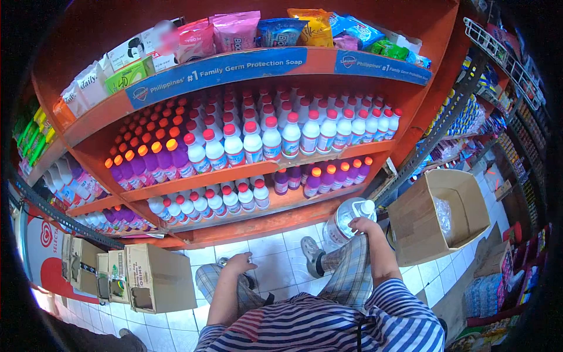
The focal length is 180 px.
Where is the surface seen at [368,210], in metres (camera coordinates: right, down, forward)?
(0.332, 0.130, 0.643)

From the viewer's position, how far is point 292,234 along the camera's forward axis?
101.0 centimetres

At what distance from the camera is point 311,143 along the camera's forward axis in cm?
45.0

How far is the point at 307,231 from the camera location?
101.6 cm

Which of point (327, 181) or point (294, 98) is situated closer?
point (294, 98)

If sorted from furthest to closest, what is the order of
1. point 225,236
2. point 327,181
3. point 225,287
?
1. point 225,236
2. point 327,181
3. point 225,287

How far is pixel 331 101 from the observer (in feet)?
1.480

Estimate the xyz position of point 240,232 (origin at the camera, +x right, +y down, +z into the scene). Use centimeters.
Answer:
(-23.9, 29.9, 93.2)

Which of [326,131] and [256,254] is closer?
[326,131]

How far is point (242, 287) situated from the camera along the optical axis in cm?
48.5

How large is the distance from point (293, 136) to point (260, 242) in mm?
732

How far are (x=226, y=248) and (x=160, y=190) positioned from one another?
2.081ft

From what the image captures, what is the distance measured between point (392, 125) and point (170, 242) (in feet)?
3.709

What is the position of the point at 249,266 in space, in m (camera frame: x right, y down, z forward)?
(-0.116, 0.301, 0.545)

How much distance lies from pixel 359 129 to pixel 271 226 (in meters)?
0.693

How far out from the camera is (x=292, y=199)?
0.730 m

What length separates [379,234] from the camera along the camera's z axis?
463 millimetres

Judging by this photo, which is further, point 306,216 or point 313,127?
point 306,216

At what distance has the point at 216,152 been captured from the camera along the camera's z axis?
387 millimetres

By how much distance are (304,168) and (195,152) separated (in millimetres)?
409

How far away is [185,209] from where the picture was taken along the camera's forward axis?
569mm

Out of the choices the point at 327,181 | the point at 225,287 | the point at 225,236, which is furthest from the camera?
the point at 225,236

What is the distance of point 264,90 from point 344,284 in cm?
62.3
